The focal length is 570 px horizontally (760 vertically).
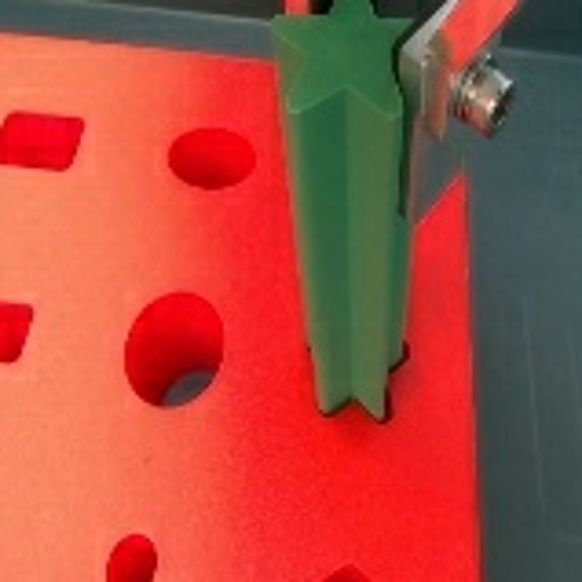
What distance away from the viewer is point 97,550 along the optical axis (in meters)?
0.184

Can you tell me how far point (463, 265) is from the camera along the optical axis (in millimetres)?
224

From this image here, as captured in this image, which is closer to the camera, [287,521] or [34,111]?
[287,521]

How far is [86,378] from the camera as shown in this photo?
0.681 feet

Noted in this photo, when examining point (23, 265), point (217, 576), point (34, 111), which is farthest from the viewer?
point (34, 111)

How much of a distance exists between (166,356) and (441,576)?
124mm

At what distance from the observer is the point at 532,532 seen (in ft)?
0.749

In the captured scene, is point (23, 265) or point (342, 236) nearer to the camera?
point (342, 236)

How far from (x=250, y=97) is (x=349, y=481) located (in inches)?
5.51

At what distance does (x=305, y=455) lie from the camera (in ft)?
0.637

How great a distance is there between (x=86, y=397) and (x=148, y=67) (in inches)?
4.87

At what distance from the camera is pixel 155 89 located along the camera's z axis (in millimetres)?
264

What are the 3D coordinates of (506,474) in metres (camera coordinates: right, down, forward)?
(0.093, 0.059, 0.238)

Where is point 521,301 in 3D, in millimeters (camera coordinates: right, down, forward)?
(114, 4, 273)

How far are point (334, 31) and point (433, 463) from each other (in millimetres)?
118

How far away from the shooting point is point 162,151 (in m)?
0.249

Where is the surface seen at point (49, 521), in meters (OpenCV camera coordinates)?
(-0.075, 0.054, 0.188)

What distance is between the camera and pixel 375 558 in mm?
180

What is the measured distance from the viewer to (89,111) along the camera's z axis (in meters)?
0.259

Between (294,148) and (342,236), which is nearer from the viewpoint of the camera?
(294,148)

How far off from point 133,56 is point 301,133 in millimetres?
186

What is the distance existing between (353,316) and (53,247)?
132 mm

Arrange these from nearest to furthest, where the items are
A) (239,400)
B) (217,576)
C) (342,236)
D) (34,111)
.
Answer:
(342,236), (217,576), (239,400), (34,111)
